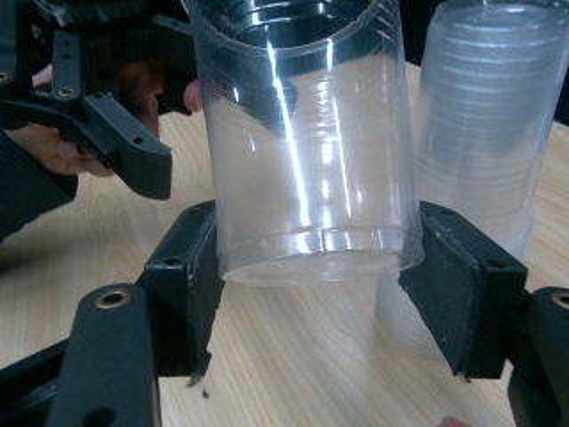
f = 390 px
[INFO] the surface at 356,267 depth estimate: 0.09m
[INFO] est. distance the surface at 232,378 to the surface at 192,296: 0.18m
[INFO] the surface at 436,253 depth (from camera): 0.09m
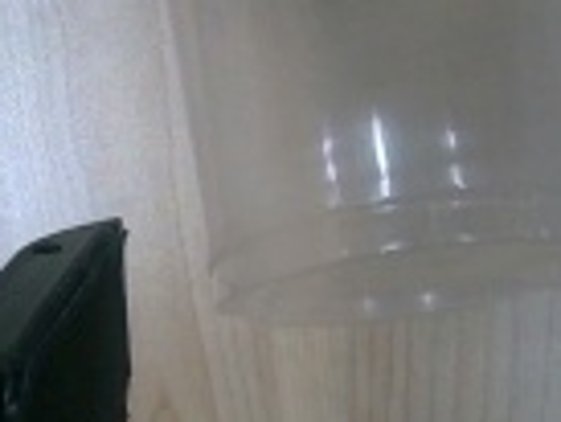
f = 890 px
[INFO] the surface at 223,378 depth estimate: 0.22m
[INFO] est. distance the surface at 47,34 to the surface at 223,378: 0.09m
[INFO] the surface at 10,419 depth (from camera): 0.07m
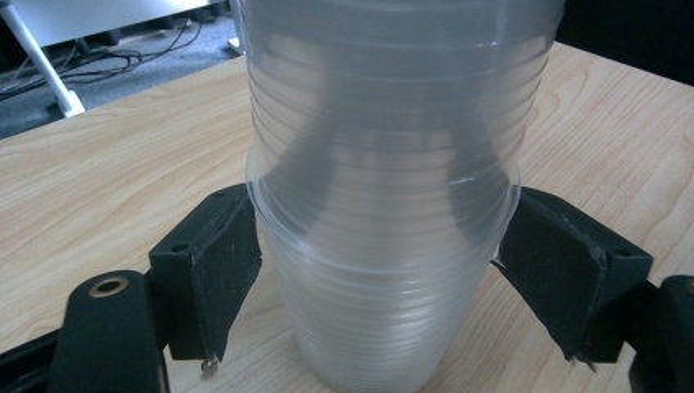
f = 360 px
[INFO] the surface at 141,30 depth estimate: 1.83m
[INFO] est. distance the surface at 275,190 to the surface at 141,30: 2.21m
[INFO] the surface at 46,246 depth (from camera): 0.20m
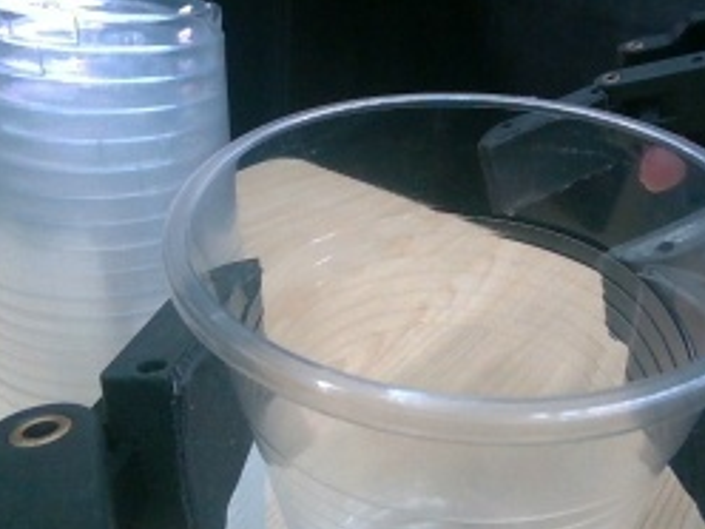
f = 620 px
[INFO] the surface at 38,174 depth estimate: 0.11m
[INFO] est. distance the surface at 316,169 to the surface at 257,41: 1.66m
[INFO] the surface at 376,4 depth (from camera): 1.41m
